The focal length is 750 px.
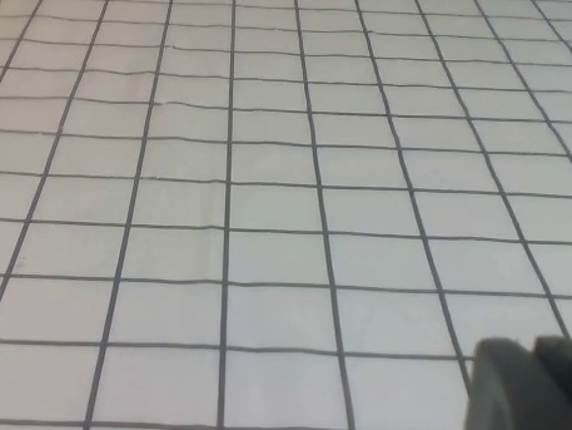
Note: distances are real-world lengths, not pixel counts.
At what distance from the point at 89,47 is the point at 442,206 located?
0.868ft

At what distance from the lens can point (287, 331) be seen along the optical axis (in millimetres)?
307

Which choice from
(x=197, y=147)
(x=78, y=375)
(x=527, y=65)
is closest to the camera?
(x=78, y=375)

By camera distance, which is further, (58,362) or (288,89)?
(288,89)

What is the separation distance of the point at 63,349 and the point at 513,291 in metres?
0.19

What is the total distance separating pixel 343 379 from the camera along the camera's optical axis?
289mm

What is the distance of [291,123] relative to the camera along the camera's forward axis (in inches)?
17.41

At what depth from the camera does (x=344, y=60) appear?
1.682 ft

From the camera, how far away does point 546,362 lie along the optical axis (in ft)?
0.34

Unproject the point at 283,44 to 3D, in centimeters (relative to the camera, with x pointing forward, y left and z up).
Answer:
(52.7, 0.2, 11.7)

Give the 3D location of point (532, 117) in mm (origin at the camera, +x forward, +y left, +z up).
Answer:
(466, -146, 58)

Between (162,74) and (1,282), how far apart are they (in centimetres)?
20.7

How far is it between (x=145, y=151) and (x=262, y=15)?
20.1 cm

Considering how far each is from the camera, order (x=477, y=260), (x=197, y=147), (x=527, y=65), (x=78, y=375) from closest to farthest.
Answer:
(x=78, y=375), (x=477, y=260), (x=197, y=147), (x=527, y=65)

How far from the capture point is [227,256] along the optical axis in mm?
342

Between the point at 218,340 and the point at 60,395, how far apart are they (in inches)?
2.53

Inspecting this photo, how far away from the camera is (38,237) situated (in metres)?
0.34

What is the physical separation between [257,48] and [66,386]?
30.9 cm

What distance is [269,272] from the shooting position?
33.5cm

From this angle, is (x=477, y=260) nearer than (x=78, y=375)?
No

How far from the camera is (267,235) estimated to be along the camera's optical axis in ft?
1.17

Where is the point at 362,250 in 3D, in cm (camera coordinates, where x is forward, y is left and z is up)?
(35.3, -3.5, -1.6)

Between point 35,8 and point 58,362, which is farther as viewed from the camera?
point 35,8
